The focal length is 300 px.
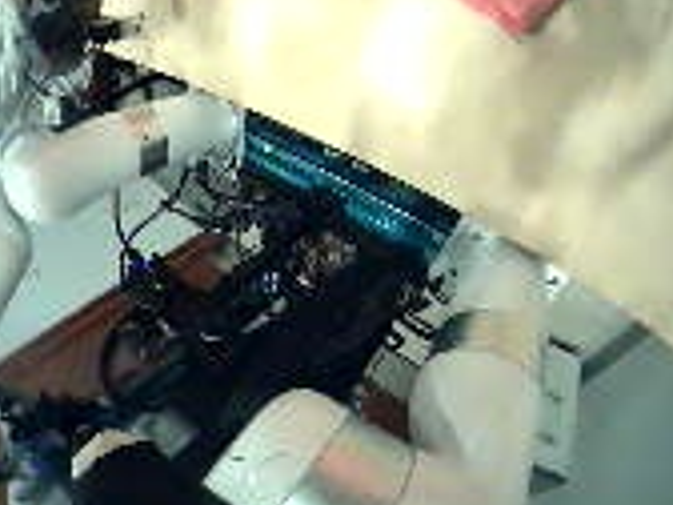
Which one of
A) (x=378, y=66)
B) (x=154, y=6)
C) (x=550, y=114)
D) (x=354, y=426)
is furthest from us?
(x=154, y=6)

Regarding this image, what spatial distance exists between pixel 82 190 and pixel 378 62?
0.340 m

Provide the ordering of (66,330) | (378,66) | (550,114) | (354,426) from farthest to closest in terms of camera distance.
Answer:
(66,330)
(378,66)
(550,114)
(354,426)

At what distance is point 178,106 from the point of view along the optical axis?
13.34 inches

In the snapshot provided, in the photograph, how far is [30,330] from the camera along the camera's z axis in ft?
3.416

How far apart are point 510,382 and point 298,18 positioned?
35.2 cm

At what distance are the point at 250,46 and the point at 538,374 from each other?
0.410 meters

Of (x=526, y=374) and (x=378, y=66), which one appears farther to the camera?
(x=378, y=66)

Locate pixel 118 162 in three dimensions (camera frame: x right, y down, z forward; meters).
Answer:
(-0.253, -0.098, 0.284)

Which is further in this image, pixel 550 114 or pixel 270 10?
pixel 270 10

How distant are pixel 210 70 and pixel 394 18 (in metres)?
0.257

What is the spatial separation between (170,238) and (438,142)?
5.965 feet

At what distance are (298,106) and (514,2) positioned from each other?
0.231 metres

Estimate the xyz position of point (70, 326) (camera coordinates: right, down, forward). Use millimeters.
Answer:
(-1309, 444, 1170)

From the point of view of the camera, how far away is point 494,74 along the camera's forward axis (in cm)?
19.9

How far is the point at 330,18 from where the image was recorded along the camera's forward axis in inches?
8.99

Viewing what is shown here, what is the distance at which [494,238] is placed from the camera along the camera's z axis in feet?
0.999

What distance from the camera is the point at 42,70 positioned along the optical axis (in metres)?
0.201

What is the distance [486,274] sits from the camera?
26.8cm

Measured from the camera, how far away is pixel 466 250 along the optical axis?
335 millimetres

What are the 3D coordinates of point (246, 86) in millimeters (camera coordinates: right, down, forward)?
(-106, -201, 320)

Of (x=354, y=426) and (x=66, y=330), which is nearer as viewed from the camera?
(x=354, y=426)

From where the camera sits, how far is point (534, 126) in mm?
207
